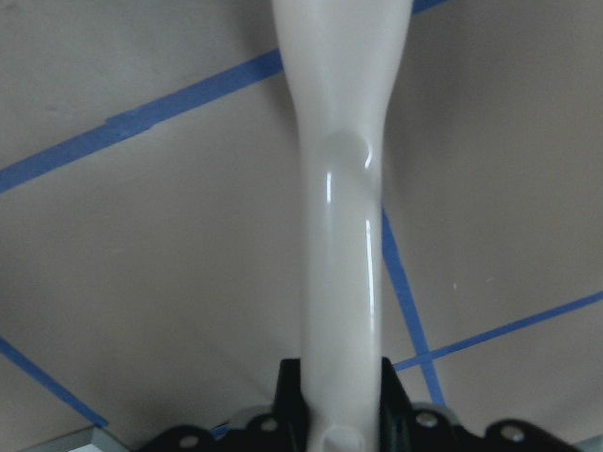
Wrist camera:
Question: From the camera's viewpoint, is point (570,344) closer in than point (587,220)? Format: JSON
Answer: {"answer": false}

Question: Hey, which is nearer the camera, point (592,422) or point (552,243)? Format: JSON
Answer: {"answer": "point (552,243)"}

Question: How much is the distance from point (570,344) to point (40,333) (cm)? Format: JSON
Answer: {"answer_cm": 38.5}

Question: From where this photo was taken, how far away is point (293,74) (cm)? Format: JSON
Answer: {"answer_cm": 12.0}

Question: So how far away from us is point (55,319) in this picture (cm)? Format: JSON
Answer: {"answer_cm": 26.1}

